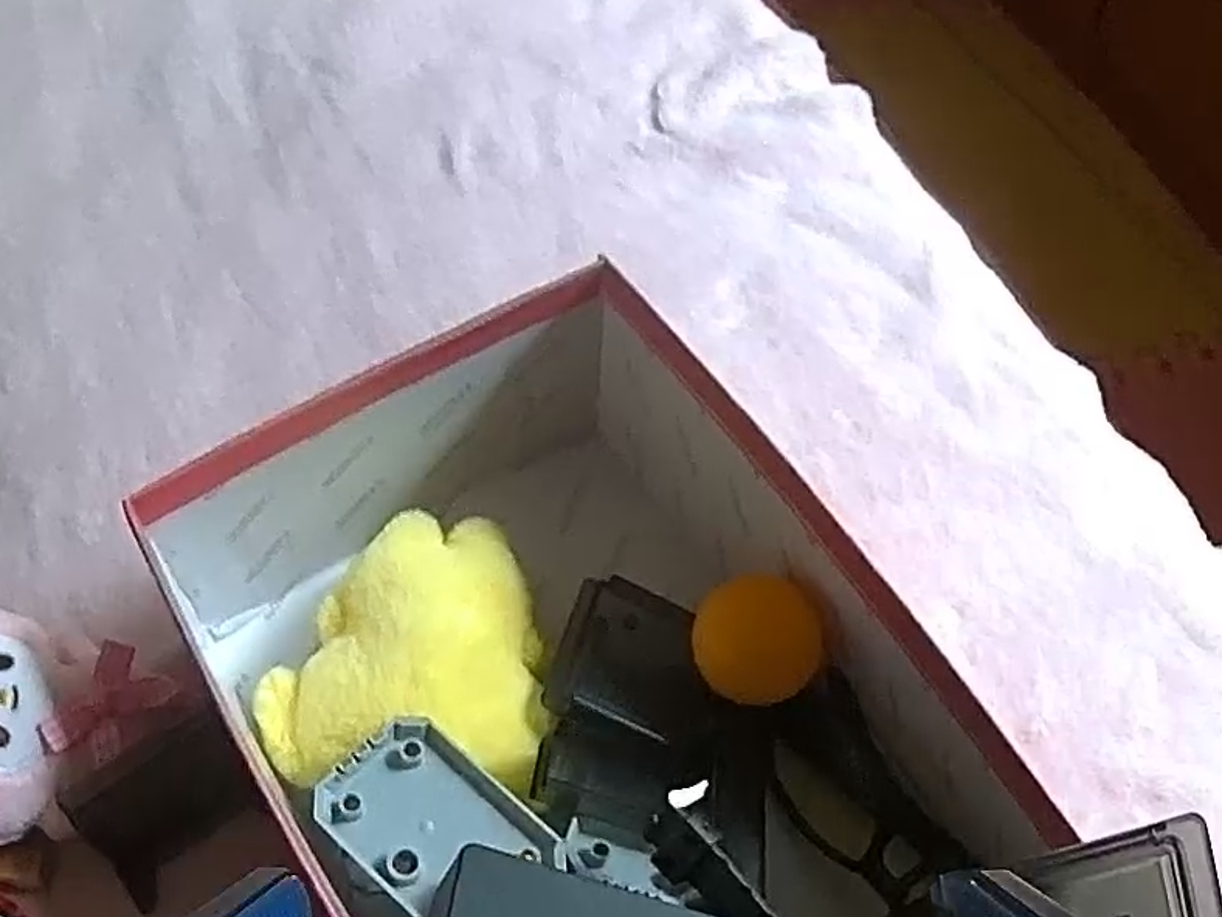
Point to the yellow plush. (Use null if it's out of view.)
(413, 657)
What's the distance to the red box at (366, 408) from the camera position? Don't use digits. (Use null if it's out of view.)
Thirty-four centimetres
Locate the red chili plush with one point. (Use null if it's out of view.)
null
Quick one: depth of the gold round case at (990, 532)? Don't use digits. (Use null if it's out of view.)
null
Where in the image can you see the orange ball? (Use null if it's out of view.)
(757, 636)
